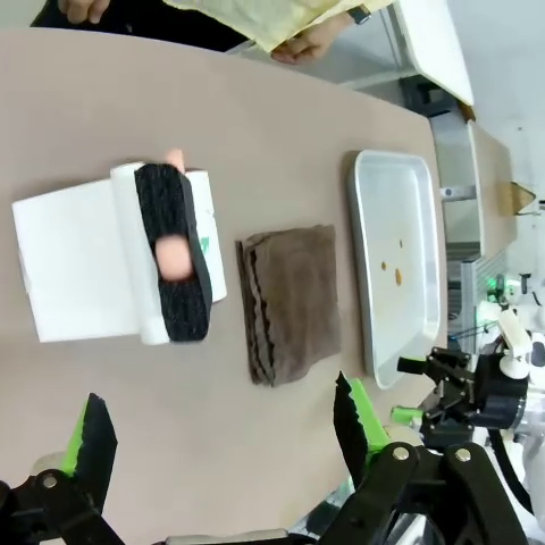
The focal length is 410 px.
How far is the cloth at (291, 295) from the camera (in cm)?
48.0
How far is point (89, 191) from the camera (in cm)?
25.1
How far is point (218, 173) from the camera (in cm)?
39.3
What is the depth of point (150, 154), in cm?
34.1
